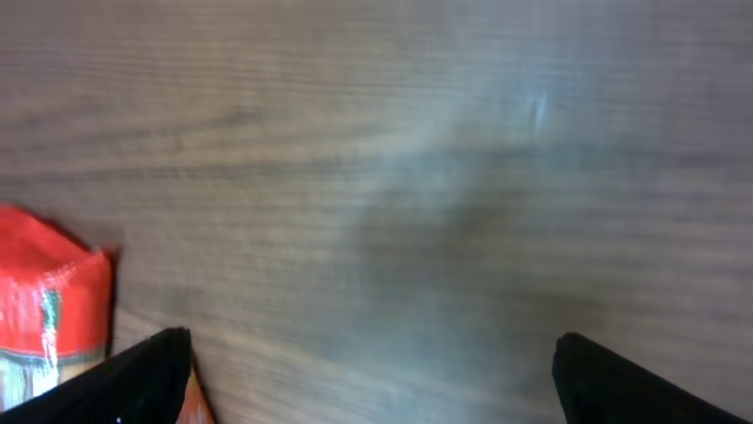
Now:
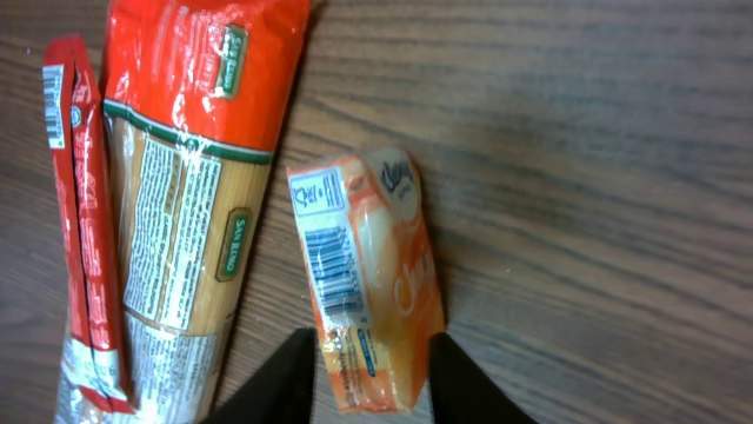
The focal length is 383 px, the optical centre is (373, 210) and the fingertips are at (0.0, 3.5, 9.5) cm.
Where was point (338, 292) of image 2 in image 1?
out of view
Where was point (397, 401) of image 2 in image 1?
out of view
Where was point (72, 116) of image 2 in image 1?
out of view
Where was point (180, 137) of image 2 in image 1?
[24, 358]
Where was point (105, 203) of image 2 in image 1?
out of view
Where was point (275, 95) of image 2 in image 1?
[92, 318]
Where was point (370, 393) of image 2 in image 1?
out of view
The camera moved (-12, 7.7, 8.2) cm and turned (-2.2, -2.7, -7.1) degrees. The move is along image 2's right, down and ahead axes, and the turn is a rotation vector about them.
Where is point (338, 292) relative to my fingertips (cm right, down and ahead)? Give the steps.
Match in image 1: out of view, so can't triangulate
Estimated depth ≈ 10.7 cm
Right of the camera = (x − centre x) × depth / focal length = (338 − 373) × 10.7 / 383 = -1.0 cm
Down from the camera = (y − centre y) × depth / focal length = (292 − 210) × 10.7 / 383 = 2.3 cm
Offset = (right, down, depth) − fingertips = (-1.0, 2.3, 10.7) − (0.0, 3.5, 9.5) = (-1.0, -1.2, 1.2) cm
Between the fingers? no
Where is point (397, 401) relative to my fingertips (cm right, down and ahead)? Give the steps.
Match in image 1: out of view, so can't triangulate
Estimated depth ≈ 10.4 cm
Right of the camera = (x − centre x) × depth / focal length = (397 − 373) × 10.4 / 383 = 0.7 cm
Down from the camera = (y − centre y) × depth / focal length = (401 − 210) × 10.4 / 383 = 5.2 cm
Offset = (right, down, depth) − fingertips = (0.7, 5.2, 10.4) − (0.0, 3.5, 9.5) = (0.7, 1.7, 0.9) cm
Between the fingers? no
